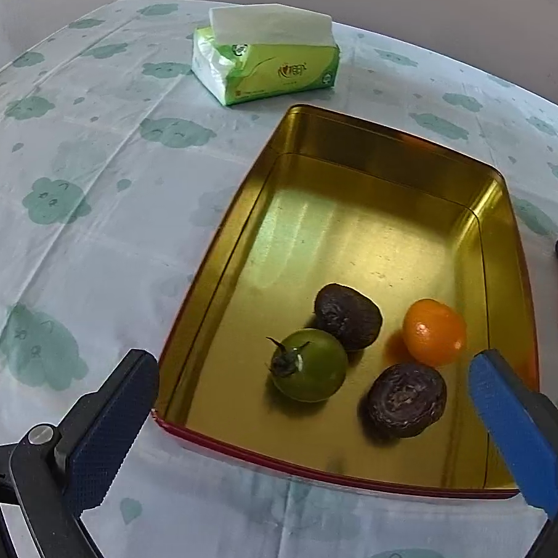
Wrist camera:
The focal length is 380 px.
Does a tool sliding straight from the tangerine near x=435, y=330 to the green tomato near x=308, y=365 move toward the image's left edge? Yes.
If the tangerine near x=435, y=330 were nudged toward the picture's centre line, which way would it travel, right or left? Left.
